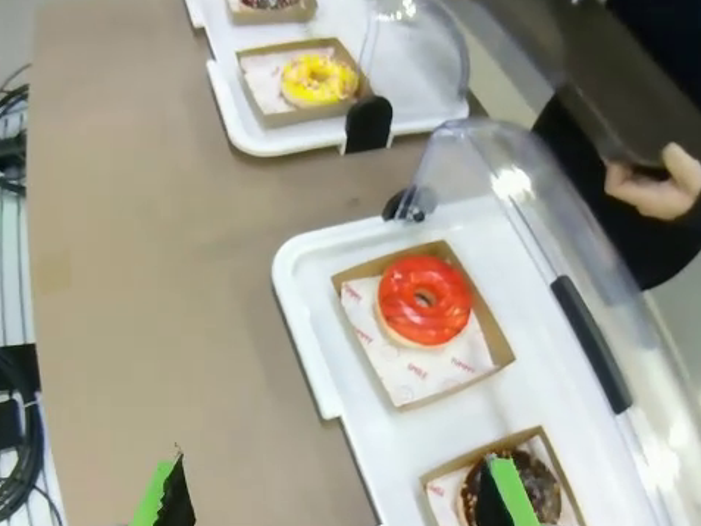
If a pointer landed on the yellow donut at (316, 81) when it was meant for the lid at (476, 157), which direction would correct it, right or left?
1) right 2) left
1
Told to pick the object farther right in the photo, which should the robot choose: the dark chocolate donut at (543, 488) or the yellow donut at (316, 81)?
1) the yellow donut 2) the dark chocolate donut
2
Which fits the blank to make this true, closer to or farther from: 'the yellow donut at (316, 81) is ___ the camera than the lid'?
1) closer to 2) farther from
2
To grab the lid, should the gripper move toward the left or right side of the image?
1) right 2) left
1
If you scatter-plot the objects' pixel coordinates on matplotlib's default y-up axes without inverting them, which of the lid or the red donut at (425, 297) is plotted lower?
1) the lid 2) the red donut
1
